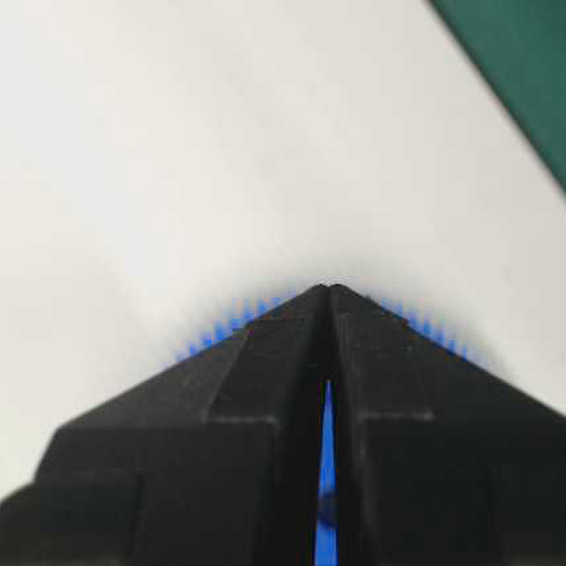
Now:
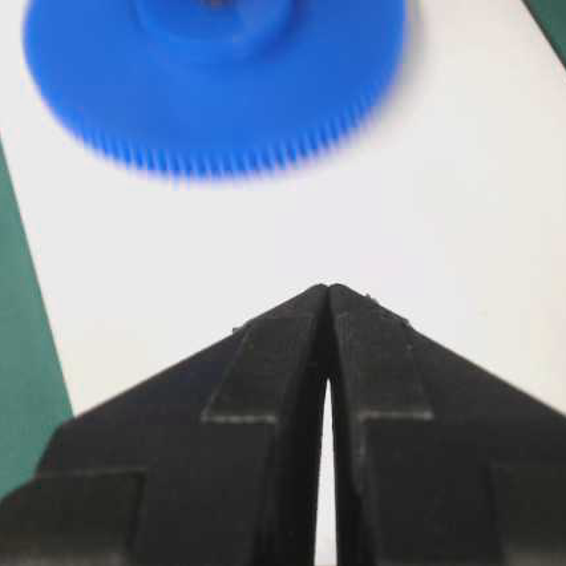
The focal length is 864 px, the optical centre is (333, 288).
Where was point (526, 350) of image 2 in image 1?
[313, 206]
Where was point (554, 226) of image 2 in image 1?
[322, 65]
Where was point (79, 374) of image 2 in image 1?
out of view
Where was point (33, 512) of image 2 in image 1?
on the gripper
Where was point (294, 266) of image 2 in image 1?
[48, 162]
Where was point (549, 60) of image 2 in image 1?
out of view
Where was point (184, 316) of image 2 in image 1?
out of view
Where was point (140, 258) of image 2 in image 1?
out of view
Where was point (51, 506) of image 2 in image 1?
on the gripper
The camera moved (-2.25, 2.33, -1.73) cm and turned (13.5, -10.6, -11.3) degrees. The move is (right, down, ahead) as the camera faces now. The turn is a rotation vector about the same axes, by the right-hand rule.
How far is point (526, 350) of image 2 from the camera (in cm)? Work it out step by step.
Match in image 1: (313, 206)
Lens distortion: small
Without the rotation = (313, 206) rotated by (-13.5, 10.6, 11.3) degrees = (471, 424)
Disparity in y = 424 - 350 = 74 px
Pixels from centre = 424 - 288 = 136 px
Depth = (focal length * move down - pixels from centre * move ahead) / disparity = (864 * 2.33 - 136 * (-1.73)) / 74 = (2013.12 - (-235.28)) / 74 = 2248.4 / 74 = 30.4 cm
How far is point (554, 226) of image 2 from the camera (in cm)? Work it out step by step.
Match in image 1: (322, 65)
Lens distortion: small
Without the rotation = (322, 65) rotated by (-13.5, 10.6, 11.3) degrees = (505, 288)
Disparity in y = 288 - 226 = 62 px
Pixels from centre = 288 - 288 = 0 px
Depth = (focal length * move down - pixels from centre * move ahead) / disparity = (864 * 2.33 - 0 * (-1.73)) / 62 = (2013.12 - 0) / 62 = 2013.12 / 62 = 32.5 cm
